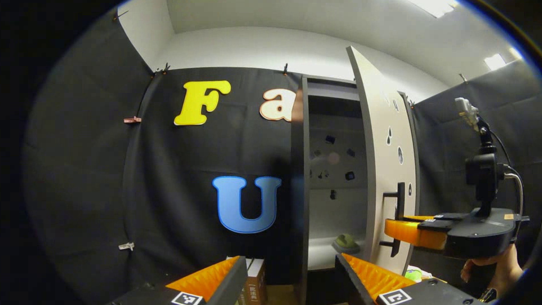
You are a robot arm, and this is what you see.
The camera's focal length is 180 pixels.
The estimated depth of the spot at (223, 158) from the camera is 83 cm.
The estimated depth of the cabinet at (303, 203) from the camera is 41 cm.
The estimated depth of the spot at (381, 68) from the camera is 136 cm.
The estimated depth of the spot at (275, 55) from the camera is 115 cm.
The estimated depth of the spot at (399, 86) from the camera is 131 cm.
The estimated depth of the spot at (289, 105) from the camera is 98 cm.
